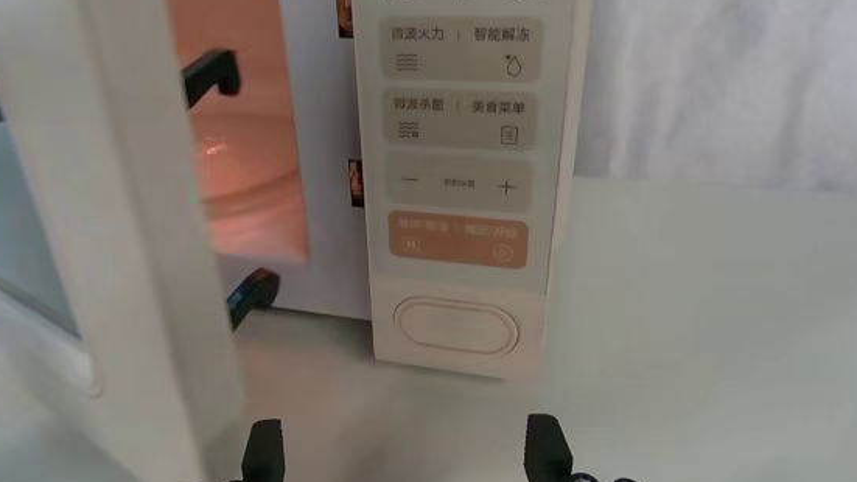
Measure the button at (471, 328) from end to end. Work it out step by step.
True size ≈ 5.6 cm
Edges: (396, 317), (517, 335)
Size in the image = sqrt((517 - 396)^2 + (335 - 317)^2) = 122 px
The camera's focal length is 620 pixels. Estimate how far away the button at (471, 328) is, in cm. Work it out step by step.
Depth = focal length * true size / size in the image = 620 * 5.6 / 122 = 28.5 cm
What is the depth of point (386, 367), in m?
0.318
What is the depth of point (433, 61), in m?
0.224
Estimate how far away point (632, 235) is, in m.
0.420
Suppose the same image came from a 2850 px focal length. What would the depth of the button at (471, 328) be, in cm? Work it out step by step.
Depth = focal length * true size / size in the image = 2850 * 5.6 / 122 = 130.8 cm
